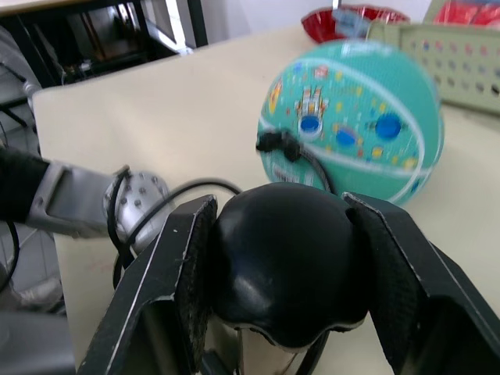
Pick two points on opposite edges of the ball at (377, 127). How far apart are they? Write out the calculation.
Actual size ~ 13.4 cm
Endpoints: (291, 63), (433, 169)
Size in the image = sqrt((433 - 291)**2 + (169 - 63)**2) = 177 px
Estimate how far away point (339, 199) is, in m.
0.091
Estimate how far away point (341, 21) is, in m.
0.703
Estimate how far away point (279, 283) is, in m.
0.068
